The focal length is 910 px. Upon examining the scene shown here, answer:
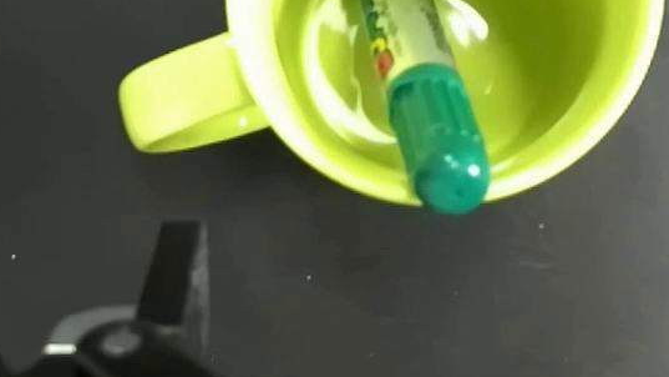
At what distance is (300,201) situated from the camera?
0.282m

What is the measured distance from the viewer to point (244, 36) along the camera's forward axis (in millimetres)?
188

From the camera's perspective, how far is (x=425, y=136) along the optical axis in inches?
6.86

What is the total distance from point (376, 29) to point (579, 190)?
9.8 cm

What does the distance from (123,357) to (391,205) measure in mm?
176

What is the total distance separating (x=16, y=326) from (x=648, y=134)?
20.4 cm

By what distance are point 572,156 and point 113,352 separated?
105mm

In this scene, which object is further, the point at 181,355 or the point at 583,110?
the point at 583,110

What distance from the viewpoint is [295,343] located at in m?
0.284

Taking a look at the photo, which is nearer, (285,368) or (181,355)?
(181,355)

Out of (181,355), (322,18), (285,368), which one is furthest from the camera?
(285,368)

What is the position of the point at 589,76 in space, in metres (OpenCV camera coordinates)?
(0.055, -0.024, 0.202)

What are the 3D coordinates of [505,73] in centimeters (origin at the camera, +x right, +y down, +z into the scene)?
(4.9, -3.3, 26.6)

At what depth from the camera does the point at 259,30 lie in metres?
0.194

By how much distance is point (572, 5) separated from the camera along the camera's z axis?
0.219 metres

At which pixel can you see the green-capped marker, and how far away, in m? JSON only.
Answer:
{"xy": [420, 70], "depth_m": 0.188}

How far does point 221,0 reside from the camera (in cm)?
28.3

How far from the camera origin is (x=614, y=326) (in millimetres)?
278
